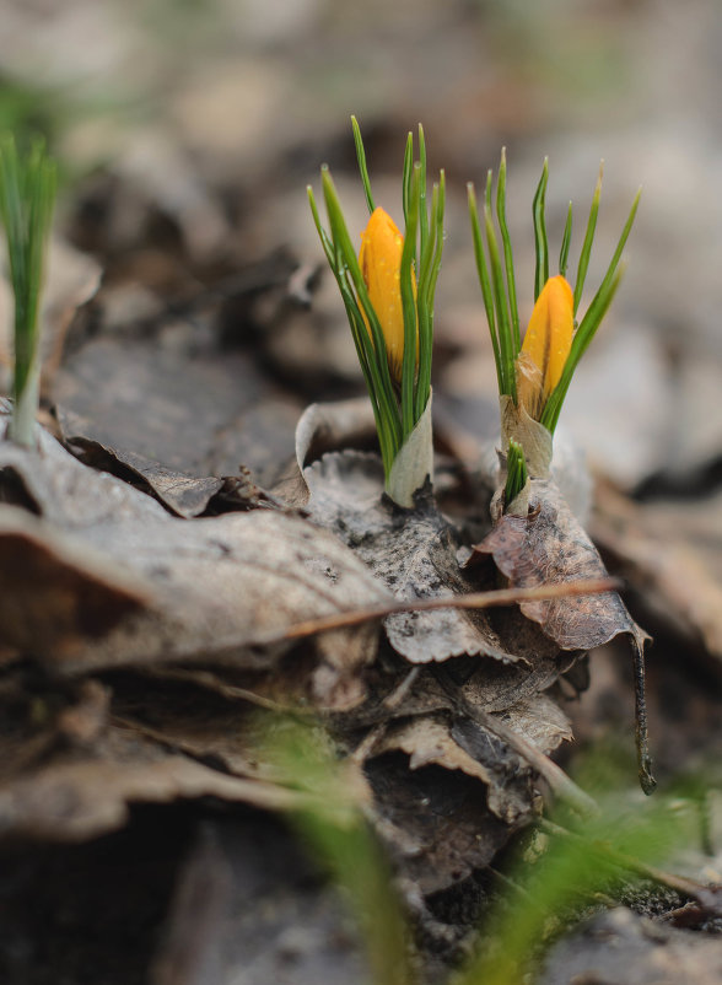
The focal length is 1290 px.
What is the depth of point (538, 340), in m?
0.24
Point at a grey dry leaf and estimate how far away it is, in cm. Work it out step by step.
Location: (163, 478)
Edges: (63, 439), (286, 507)
Span in the image = √((286 − 63)² + (507 − 439)²) = 233 px
Physical span ≈ 4.3 cm
Depth = focal length × physical span ÷ span in the image = 1290 × 4.3 ÷ 233 = 23.8 cm
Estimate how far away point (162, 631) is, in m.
0.20
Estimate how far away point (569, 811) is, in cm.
22.0
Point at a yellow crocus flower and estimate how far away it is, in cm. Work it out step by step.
Location: (386, 284)
Edges: (377, 208), (399, 383)
Span in the image = √((399 − 377)² + (383 − 208)²) = 176 px
Physical span ≈ 3.3 cm
Depth = focal length × physical span ÷ span in the image = 1290 × 3.3 ÷ 176 = 24.2 cm
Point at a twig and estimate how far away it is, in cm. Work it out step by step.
Location: (453, 603)
Edges: (286, 630), (618, 581)
Span in the image = √((618 − 286)² + (630 − 581)²) = 336 px
Physical span ≈ 5.4 cm
Depth = focal length × physical span ÷ span in the image = 1290 × 5.4 ÷ 336 = 20.7 cm
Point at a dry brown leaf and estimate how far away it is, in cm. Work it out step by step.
Location: (400, 558)
Edges: (327, 455), (508, 661)
Span in the image = √((508 − 327)² + (661 − 455)²) = 274 px
Physical span ≈ 5.3 cm
Depth = focal length × physical span ÷ span in the image = 1290 × 5.3 ÷ 274 = 25.0 cm
